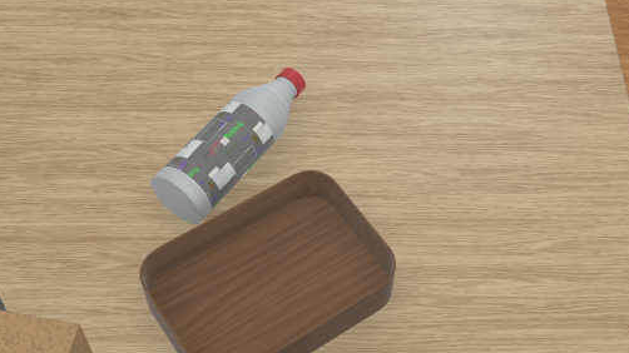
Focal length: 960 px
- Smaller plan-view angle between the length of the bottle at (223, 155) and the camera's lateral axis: 54 deg
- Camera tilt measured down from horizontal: 55 deg
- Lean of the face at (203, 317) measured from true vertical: 90 deg
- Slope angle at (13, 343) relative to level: 0 deg
